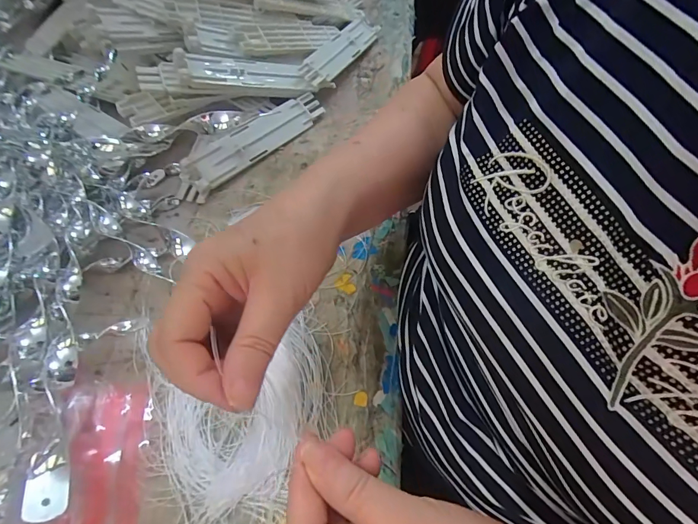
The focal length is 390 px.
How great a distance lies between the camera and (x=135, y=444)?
290mm

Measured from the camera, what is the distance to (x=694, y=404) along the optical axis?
0.143 metres

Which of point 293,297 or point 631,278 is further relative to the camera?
point 293,297

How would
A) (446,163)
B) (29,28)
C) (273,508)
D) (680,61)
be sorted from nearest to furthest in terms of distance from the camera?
1. (680,61)
2. (446,163)
3. (273,508)
4. (29,28)

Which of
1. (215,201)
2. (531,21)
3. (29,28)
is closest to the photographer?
(531,21)

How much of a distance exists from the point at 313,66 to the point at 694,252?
433 millimetres

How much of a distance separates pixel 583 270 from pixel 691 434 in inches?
2.79

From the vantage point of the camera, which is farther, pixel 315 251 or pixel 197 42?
pixel 197 42

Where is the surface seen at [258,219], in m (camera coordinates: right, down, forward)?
(-0.046, -0.022, 0.199)

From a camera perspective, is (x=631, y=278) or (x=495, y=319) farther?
(x=495, y=319)

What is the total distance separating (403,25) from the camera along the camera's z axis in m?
0.577

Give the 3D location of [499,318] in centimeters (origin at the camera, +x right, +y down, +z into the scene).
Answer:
(7.7, 2.9, 20.0)

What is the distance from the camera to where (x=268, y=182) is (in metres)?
0.421

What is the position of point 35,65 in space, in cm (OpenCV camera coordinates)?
(-38.4, -24.1, 47.6)

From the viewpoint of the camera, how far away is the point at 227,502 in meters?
0.265

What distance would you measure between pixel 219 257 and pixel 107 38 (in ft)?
1.280

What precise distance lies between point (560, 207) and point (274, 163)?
323 mm

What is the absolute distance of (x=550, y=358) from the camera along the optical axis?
18.3 centimetres

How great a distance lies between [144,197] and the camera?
1.310 ft

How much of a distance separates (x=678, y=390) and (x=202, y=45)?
0.499 metres

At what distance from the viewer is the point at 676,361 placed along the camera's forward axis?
0.471ft

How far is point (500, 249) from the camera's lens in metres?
0.198

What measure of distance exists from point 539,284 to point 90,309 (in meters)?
0.358
